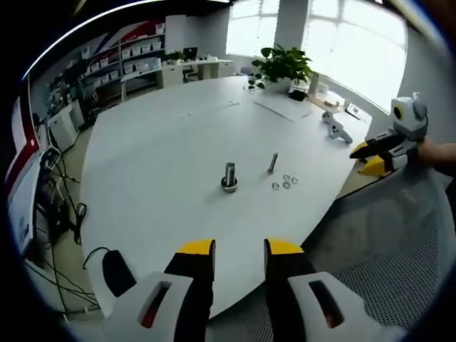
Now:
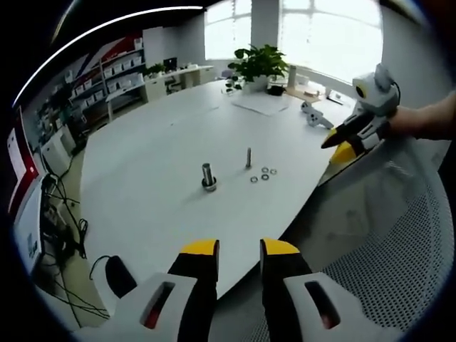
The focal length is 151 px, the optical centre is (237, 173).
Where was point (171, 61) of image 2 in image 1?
[191, 50]
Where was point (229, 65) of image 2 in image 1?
[253, 63]
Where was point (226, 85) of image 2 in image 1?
[249, 82]
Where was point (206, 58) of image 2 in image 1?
[227, 52]
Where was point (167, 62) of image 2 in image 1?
[186, 51]
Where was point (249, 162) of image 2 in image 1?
[272, 167]
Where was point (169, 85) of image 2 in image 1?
[186, 74]
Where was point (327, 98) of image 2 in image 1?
[345, 111]
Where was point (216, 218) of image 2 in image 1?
[234, 223]
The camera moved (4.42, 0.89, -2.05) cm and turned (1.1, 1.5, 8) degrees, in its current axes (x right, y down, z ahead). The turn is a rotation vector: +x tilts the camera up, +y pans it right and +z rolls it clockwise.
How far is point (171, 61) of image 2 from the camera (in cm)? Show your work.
Match in image 1: (191, 50)
Lens distortion: too large to triangulate
Depth by eye ≈ 273.4 cm
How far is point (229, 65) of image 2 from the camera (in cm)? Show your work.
Match in image 1: (253, 63)
Lens distortion: too large to triangulate
Depth by eye ≈ 86.6 cm
